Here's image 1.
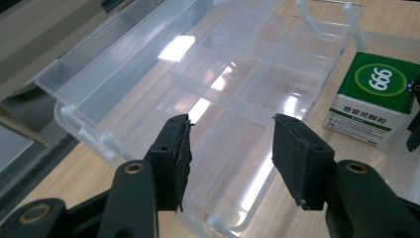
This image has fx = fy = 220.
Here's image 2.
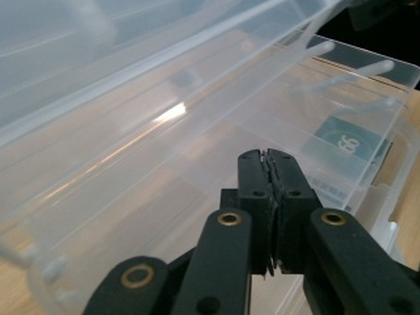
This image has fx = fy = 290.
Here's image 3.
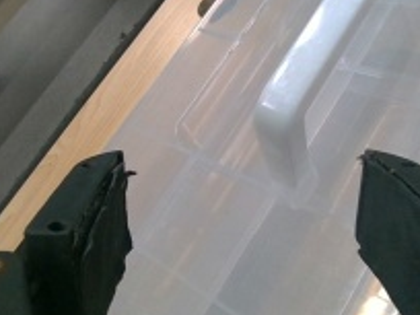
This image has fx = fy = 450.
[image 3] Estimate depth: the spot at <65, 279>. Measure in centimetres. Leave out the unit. 7
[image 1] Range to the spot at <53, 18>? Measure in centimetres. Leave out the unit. 106
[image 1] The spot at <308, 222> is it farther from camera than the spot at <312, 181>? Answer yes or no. Yes
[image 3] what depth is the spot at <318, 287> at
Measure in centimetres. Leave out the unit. 32
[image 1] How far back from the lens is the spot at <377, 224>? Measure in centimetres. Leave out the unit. 5
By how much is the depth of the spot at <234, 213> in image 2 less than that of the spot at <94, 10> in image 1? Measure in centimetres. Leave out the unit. 114
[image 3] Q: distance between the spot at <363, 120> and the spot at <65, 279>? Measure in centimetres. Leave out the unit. 34
